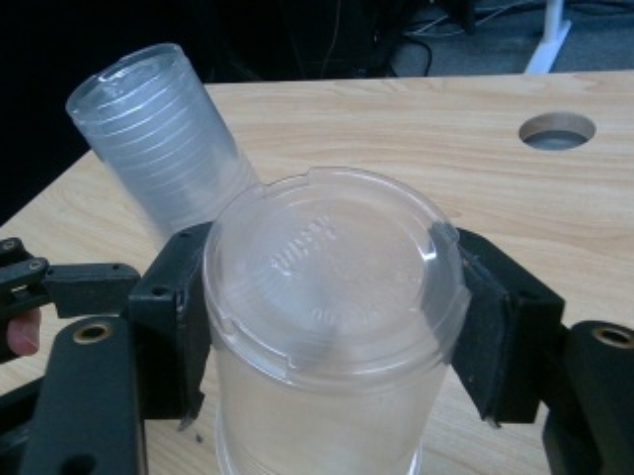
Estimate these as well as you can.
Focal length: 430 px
[request] Has the surface at <478, 212> got more than 0.7 m of space between it and the camera? Answer yes or no.
[reply] No.
[request] The surface at <2, 430> and the surface at <203, 192>: which one is nearer to the camera?
[reply] surface at <2, 430>
[request] Tell me the distance between the surface at <331, 163> and the surface at <365, 412>. Use m. Digits only.
[reply] 0.334
[request] What is the depth value of the surface at <331, 163>? Use m. Digits only.
[reply] 0.398
